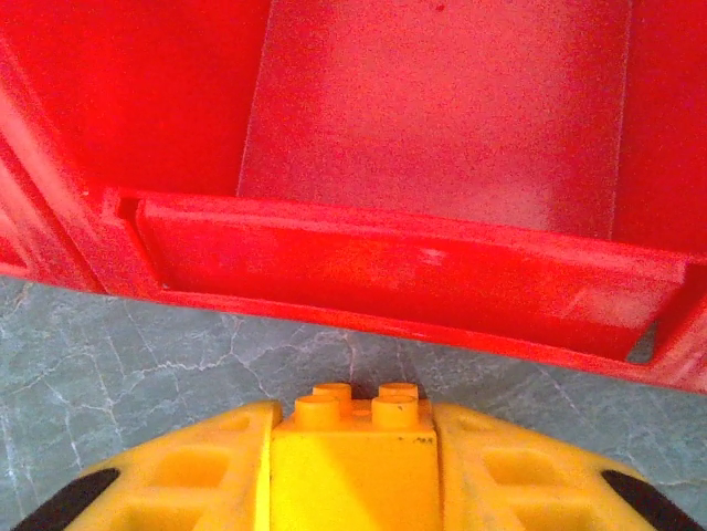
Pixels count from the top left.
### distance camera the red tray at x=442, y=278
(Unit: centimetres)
7.2 centimetres.

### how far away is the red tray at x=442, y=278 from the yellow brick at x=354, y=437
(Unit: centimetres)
3.4 centimetres.

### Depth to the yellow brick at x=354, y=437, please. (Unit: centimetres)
8.0 centimetres.

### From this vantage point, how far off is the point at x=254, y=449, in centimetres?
7.1 centimetres.

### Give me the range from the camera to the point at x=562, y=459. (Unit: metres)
0.068 metres.

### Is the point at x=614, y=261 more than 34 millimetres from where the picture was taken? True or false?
True.

